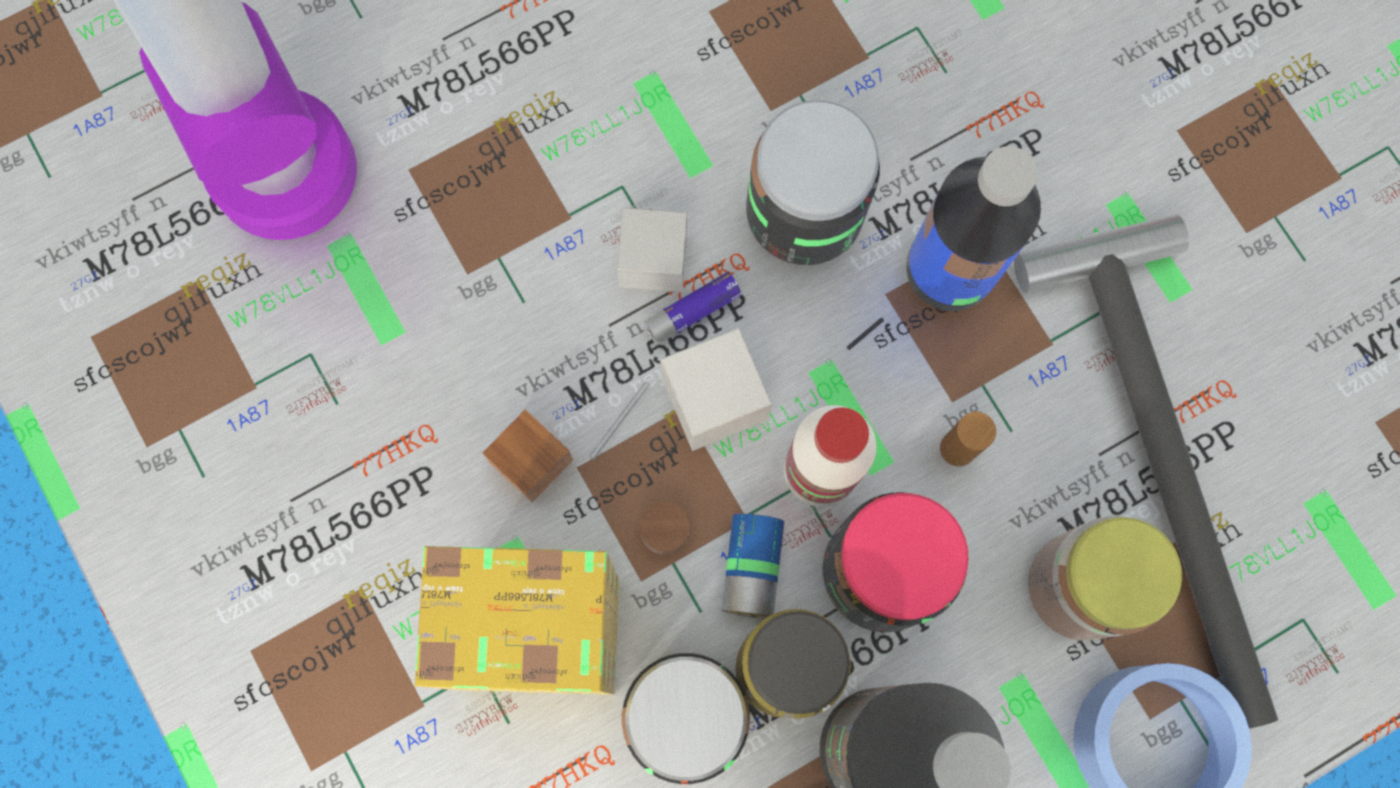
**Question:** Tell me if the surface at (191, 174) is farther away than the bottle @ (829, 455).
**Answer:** Yes

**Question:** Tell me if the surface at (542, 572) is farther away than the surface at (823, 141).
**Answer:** No

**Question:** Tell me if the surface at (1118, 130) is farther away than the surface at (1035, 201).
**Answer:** Yes

